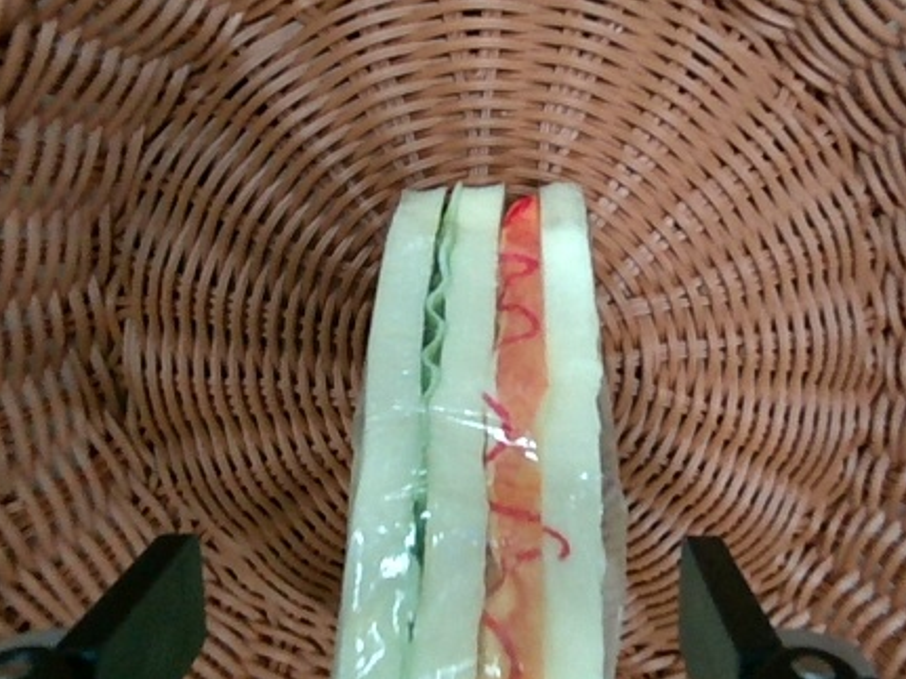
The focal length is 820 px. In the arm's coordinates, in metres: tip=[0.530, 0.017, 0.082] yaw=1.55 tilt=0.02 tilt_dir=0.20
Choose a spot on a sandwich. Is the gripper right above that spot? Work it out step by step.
Sandwich: at (484, 509)
Spot straight below the gripper: (447, 549)
Error right in the image ≈ 0.007 m
Error up in the image ≈ 0.009 m
Image right, in the arm's axes = (cos(yaw), sin(yaw)) = (cos(1.55), sin(1.55)) = (0.021, 1.000)
Image up, in the arm's axes = (-sin(yaw), cos(yaw)) = (-1.000, 0.021)
Move = error right * image right + error up * image up = 0.007 * (0.021, 1.000) + 0.009 * (-1.000, 0.021) = (-0.009, 0.007) m
Goal = tip + move = (0.530, 0.017) + (-0.009, 0.007) = (0.521, 0.024) m
Distance to move = sqrt((-0.009)^2 + 0.007^2) = 0.011 m
Lined up (within 0.02 m)? 0.011 < 0.02, so yes
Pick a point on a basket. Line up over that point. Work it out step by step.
Basket: at (839, 152)
Spot straight below the gripper: (447, 549)
Error right in the image ≈ 0.103 m
Error up in the image ≈ 0.076 m
Image right, in the arm's axes = (cos(yaw), sin(yaw)) = (cos(1.55), sin(1.55)) = (0.021, 1.000)
Image up, in the arm's axes = (-sin(yaw), cos(yaw)) = (-1.000, 0.021)
Move = error right * image right + error up * image up = 0.103 * (0.021, 1.000) + 0.076 * (-1.000, 0.021) = (-0.074, 0.105) m
Goal = tip + move = (0.530, 0.017) + (-0.074, 0.105) = (0.456, 0.122) m
Distance to move = sqrt((-0.074)^2 + 0.105^2) = 0.128 m
Already lined up (within 0.02 m)? 0.128 >= 0.02, so no
